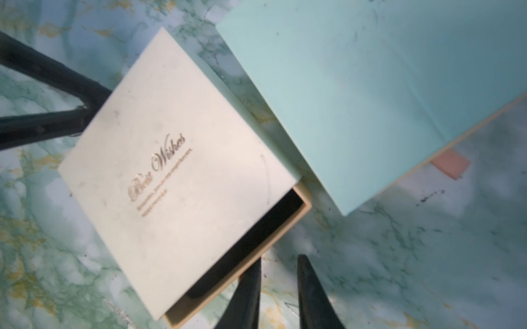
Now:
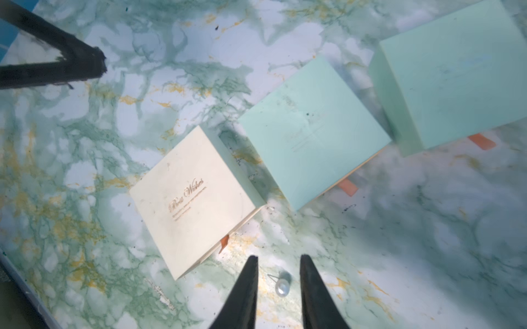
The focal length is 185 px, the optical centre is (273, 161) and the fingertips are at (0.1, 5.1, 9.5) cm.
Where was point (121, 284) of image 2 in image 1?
[74, 305]
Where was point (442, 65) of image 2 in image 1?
out of view
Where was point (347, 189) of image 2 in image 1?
[444, 165]
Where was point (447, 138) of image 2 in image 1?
out of view
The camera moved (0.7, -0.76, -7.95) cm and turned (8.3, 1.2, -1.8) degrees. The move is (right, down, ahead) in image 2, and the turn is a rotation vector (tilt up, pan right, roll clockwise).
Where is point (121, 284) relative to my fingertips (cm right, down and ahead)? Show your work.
Match in image 1: (74, 305)
Lens distortion: small
With the camera's turn undone = (74, 305) rotated by (-8.3, -1.2, 1.8) degrees = (31, 351)
Disparity in x = 31 − 121 = -90 px
Pixels from centre = 31 − 273 = -242 px
Depth = (focal length × move right − pixels from centre × move ahead) ÷ disparity = (185 × 0.7 − (-242) × (-7.95)) ÷ (-90) = (129.5 − 1923.9) ÷ (-90) = -1794.4 ÷ (-90) = 19.9 cm
Right of the camera ≈ -16.5 cm
Down from the camera ≈ 12.4 cm
From the fingertips = (right, down, depth) − fingertips = (-16.5, 12.4, 19.9) − (0.1, 5.1, 9.5) = (-16.6, 7.3, 10.4) cm
Would the fingertips close on that exact spot? no
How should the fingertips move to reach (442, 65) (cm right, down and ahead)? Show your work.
Match in image 1: out of view, so can't triangulate
Depth ≈ 14.4 cm
Right of the camera ≈ 13.2 cm
Down from the camera ≈ -7.1 cm
From the fingertips = (right, down, depth) − fingertips = (13.2, -7.1, 14.4) − (0.1, 5.1, 9.5) = (13.1, -12.2, 4.9) cm
Would the fingertips close on that exact spot? no
